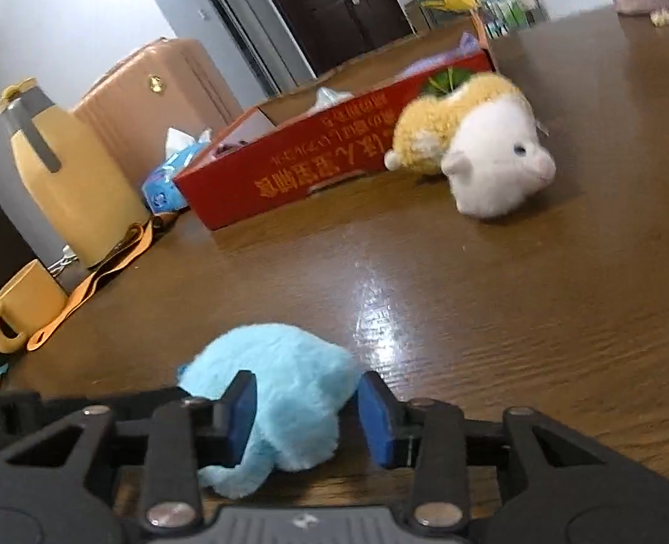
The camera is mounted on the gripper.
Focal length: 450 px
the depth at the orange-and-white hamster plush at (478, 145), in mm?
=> Depth: 231 mm.
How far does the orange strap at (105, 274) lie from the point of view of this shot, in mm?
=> It's about 552 mm away.
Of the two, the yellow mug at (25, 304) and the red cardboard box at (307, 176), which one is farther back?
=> I'd go with the yellow mug.
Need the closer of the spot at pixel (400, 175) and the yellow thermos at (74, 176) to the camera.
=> The nearer one is the spot at pixel (400, 175).
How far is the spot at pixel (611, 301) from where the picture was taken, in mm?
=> The spot at pixel (611, 301) sits about 163 mm away.
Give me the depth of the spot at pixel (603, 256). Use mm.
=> Its depth is about 183 mm.
